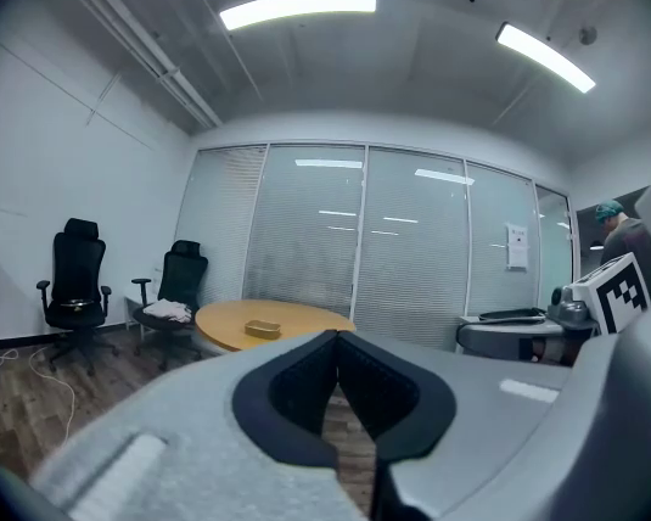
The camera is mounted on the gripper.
Is the camera more than 420 cm away from the surface at [213, 233]? no
Figure out whether the container @ [264, 329] or the surface at [187, 357] is nearer the camera. the container @ [264, 329]
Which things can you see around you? I can see two office chairs, a round wooden table with a small tray on it, glass panels with blinds, ceiling lights, a white cord, a box with a black-and-white marker, a person and my own gripper.
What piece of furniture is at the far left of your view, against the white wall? It is a black office chair with a headrest and armrests.
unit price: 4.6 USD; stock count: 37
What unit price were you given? 4.6 USD
For the log: distance between the surface at [320, 145] and the surface at [397, 153]? 83 cm
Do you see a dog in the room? No, there is no dog in view.
